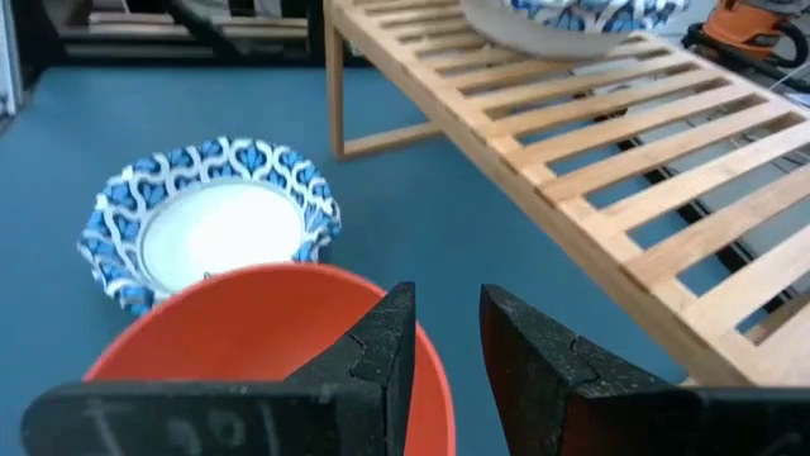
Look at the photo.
[request] Would the gripper fingertips overshoot the patterned bowl located at column 220, row 207 given a forward move of 0.1 meters? Return JSON.
[reply] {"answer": false}
[request] As seen in the picture, which way should the gripper move horizontally to close the gap between itself and the red bowl located at column 211, row 336? Return JSON.
[reply] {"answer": "left"}
[request] Would moving the gripper ahead by 0.04 meters leave its fingertips short of the red bowl located at column 211, row 336? Return JSON.
[reply] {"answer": true}
[request] In the camera image, which side of the patterned bowl located at column 220, row 207 is the gripper on: left or right? Return JSON.
[reply] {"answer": "right"}
